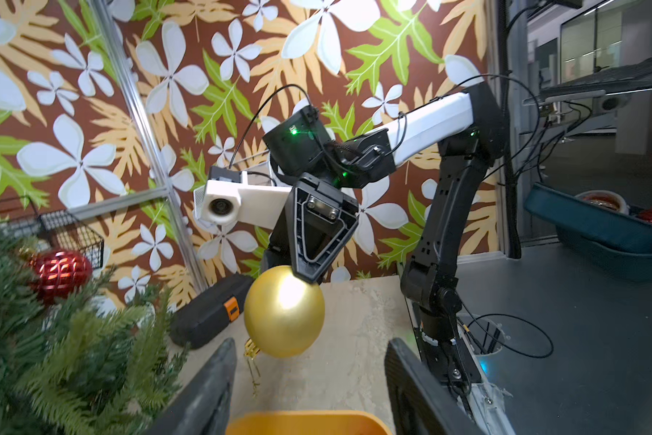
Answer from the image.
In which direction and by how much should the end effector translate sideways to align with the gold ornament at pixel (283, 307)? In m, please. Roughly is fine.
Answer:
left: 0.02
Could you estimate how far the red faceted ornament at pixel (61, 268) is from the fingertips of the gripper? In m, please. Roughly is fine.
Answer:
0.29
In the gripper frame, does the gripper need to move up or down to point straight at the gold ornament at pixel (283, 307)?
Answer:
down
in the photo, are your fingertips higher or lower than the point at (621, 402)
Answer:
higher
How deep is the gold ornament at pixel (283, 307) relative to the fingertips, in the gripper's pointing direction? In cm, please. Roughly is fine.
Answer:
5
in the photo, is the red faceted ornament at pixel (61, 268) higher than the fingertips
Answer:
yes
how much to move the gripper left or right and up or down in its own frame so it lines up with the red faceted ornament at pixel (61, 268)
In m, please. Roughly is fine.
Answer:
left: 0.25 / down: 0.06
